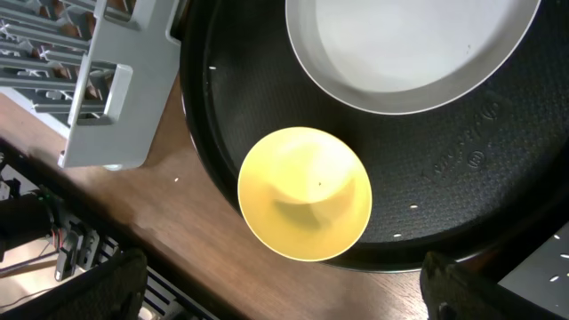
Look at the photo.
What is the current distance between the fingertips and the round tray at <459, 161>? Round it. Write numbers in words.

nine inches

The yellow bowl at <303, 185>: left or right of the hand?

right

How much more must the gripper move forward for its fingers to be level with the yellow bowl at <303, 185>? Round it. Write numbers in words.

seven inches

